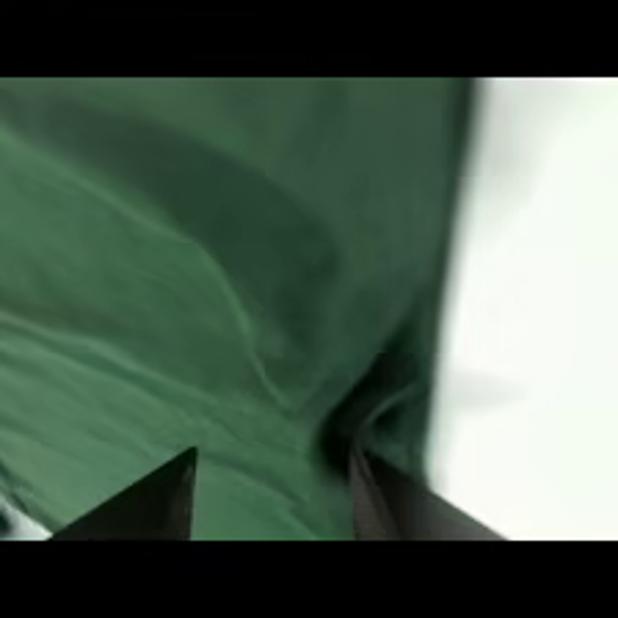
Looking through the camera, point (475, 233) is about 19 cm away.
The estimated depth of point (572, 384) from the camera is 20 cm.
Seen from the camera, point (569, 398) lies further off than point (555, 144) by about 4 cm.
